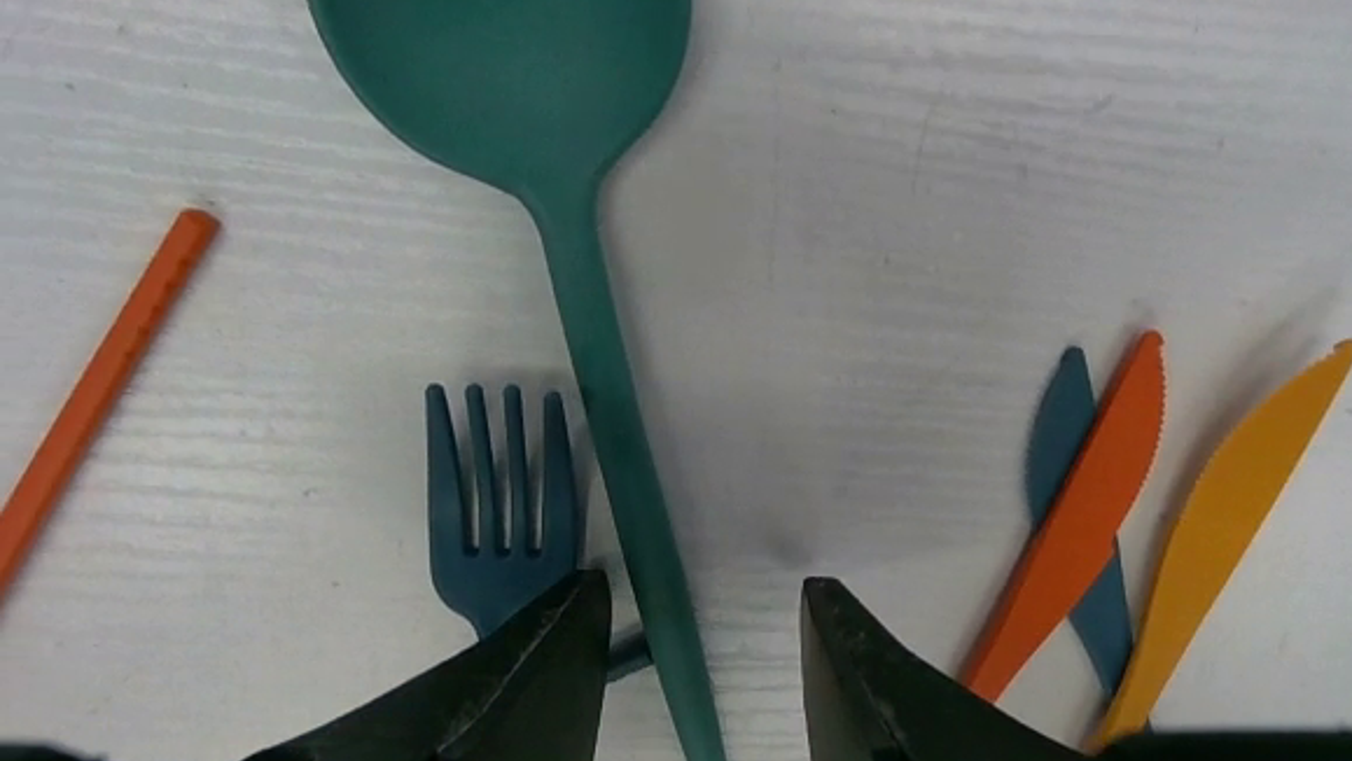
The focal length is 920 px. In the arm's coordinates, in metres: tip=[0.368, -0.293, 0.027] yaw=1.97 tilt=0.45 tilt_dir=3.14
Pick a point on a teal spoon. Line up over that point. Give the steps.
Teal spoon: pixel (503, 19)
Going straight down, the gripper lands at: (701, 578)
Gap right in the picture ≈ -0.023 m
Gap up in the picture ≈ 0.084 m
Picture right, in the arm's axes = (cos(yaw), sin(yaw)) = (cos(1.97), sin(1.97)) = (-0.389, 0.921)
Picture up, in the arm's axes = (-sin(yaw), cos(yaw)) = (-0.921, -0.389)
Move = gap right × picture right + gap up × picture up = -0.023 × (-0.389, 0.921) + 0.084 × (-0.921, -0.389) = (-0.068, -0.054) m
New position = tip + move = (0.368, -0.293) + (-0.068, -0.054) = (0.300, -0.347) m
Distance to move = √((-0.068)² + (-0.054)²) = 0.087 m
Lined up already (within 0.02 m)? 0.087 ≥ 0.02, so no
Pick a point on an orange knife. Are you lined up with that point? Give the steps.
Orange knife: pixel (1089, 510)
Going straight down, the gripper lands at: (701, 578)
Gap right in the picture ≈ 0.064 m
Gap up in the picture ≈ 0.011 m
Picture right, in the arm's axes = (cos(yaw), sin(yaw)) = (cos(1.97), sin(1.97)) = (-0.389, 0.921)
Picture up, in the arm's axes = (-sin(yaw), cos(yaw)) = (-0.921, -0.389)
Move = gap right × picture right + gap up × picture up = 0.064 × (-0.389, 0.921) + 0.011 × (-0.921, -0.389) = (-0.035, 0.055) m
New position = tip + move = (0.368, -0.293) + (-0.035, 0.055) = (0.333, -0.238) m
Distance to move = √((-0.035)² + 0.055²) = 0.065 m
Lined up (within 0.02 m)? 0.065 ≥ 0.02, so no
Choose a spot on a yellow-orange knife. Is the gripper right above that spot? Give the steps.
Yellow-orange knife: pixel (1227, 521)
Going straight down, the gripper lands at: (701, 578)
Gap right in the picture ≈ 0.088 m
Gap up in the picture ≈ 0.008 m
Picture right, in the arm's axes = (cos(yaw), sin(yaw)) = (cos(1.97), sin(1.97)) = (-0.389, 0.921)
Picture up, in the arm's axes = (-sin(yaw), cos(yaw)) = (-0.921, -0.389)
Move = gap right × picture right + gap up × picture up = 0.088 × (-0.389, 0.921) + 0.008 × (-0.921, -0.389) = (-0.042, 0.078) m
New position = tip + move = (0.368, -0.293) + (-0.042, 0.078) = (0.326, -0.215) m
Distance to move = √((-0.042)² + 0.078²) = 0.089 m
Lined up (within 0.02 m)? 0.089 ≥ 0.02, so no
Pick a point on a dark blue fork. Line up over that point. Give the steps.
Dark blue fork: pixel (498, 510)
Going straight down, the gripper lands at: (701, 578)
Gap right in the picture ≈ -0.031 m
Gap up in the picture ≈ 0.015 m
Picture right, in the arm's axes = (cos(yaw), sin(yaw)) = (cos(1.97), sin(1.97)) = (-0.389, 0.921)
Picture up, in the arm's axes = (-sin(yaw), cos(yaw)) = (-0.921, -0.389)
Move = gap right × picture right + gap up × picture up = -0.031 × (-0.389, 0.921) + 0.015 × (-0.921, -0.389) = (-0.002, -0.034) m
New position = tip + move = (0.368, -0.293) + (-0.002, -0.034) = (0.366, -0.327) m
Distance to move = √((-0.002)² + (-0.034)²) = 0.034 m
Lined up already (within 0.02 m)? 0.034 ≥ 0.02, so no
